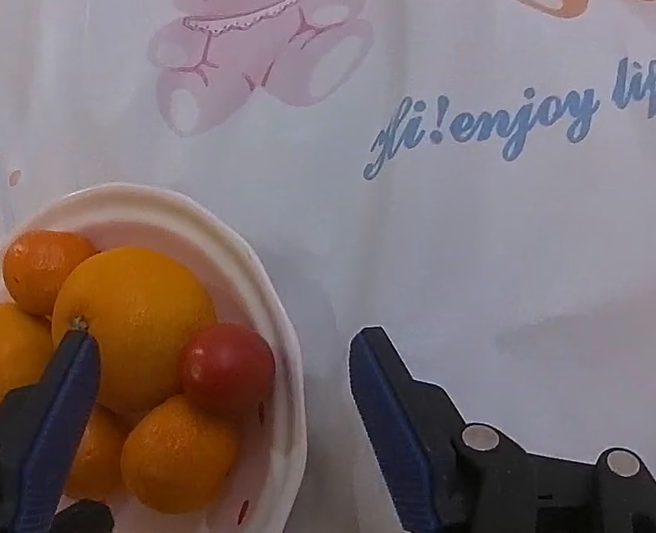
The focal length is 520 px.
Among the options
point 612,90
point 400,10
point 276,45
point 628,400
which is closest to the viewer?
point 628,400

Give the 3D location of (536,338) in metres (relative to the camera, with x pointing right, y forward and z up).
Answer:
(0.066, 0.152, -0.024)

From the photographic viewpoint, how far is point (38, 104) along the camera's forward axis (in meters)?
0.250

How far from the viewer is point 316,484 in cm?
16.4

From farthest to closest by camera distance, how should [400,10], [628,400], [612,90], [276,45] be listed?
[276,45], [400,10], [612,90], [628,400]

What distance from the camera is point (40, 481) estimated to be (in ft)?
0.227

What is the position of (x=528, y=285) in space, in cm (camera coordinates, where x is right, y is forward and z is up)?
(6.5, 15.6, -0.7)

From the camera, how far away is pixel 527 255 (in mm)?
158

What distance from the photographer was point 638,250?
0.146 meters

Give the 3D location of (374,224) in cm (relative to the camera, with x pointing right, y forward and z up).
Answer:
(1.6, 17.5, 1.4)

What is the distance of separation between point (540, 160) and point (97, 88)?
215mm

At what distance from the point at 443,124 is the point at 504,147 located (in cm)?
2.3

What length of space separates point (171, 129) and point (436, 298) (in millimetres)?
140

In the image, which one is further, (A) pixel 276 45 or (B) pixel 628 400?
(A) pixel 276 45

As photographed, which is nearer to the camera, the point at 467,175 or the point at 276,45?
the point at 467,175

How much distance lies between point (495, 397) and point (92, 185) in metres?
0.199

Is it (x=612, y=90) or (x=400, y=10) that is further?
(x=400, y=10)

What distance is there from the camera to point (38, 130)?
0.245 m

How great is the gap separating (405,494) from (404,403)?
0.058 feet

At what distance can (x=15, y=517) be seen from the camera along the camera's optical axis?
0.057 m

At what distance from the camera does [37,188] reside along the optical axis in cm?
23.8

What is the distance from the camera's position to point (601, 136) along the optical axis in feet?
0.515

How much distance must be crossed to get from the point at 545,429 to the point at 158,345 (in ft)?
0.420
